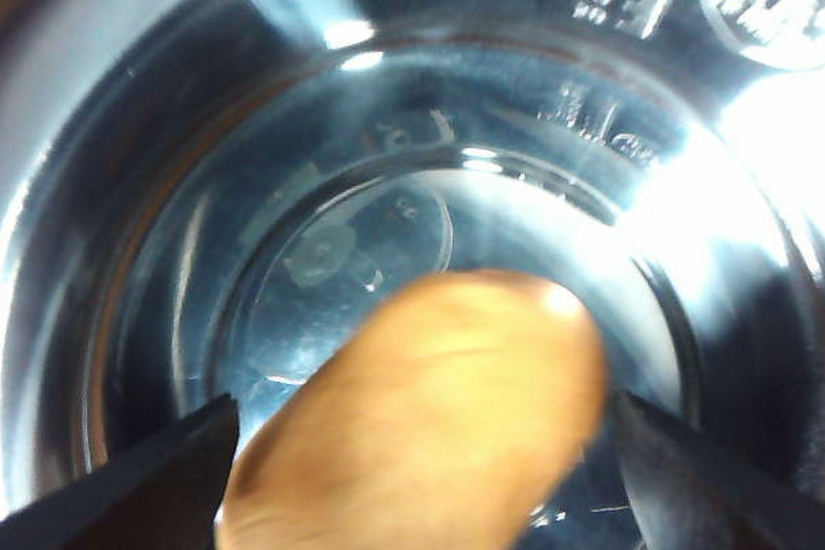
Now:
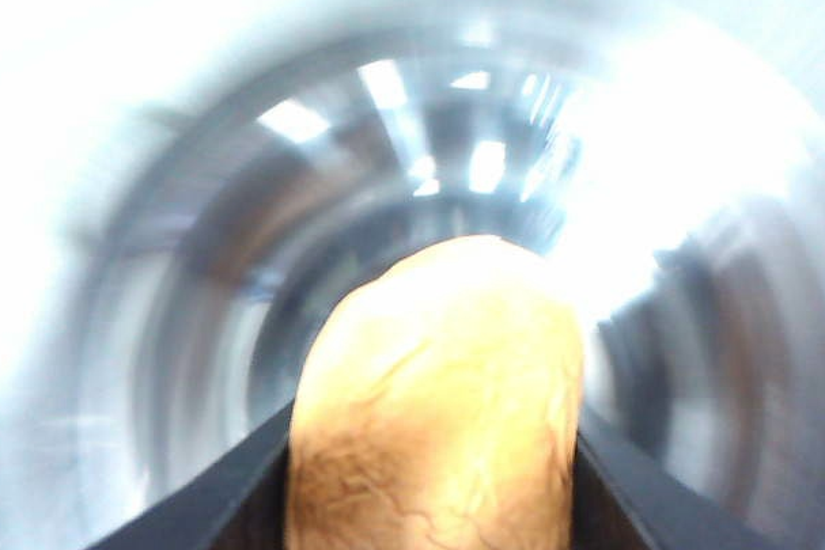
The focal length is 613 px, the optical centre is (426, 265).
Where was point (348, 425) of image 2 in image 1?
moved
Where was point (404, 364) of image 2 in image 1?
moved
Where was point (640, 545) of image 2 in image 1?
on the gripper
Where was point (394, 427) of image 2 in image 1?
moved
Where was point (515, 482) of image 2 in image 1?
moved
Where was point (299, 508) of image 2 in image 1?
on the gripper
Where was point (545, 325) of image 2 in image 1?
moved
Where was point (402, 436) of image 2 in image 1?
moved
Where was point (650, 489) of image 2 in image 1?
on the gripper
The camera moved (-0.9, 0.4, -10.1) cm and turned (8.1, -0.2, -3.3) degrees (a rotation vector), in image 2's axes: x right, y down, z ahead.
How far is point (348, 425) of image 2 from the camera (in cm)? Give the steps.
In image 1: it moved, so can't triangulate
Depth ≈ 8.8 cm
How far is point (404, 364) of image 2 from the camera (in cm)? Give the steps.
In image 1: it moved, so can't triangulate
Depth ≈ 8.8 cm
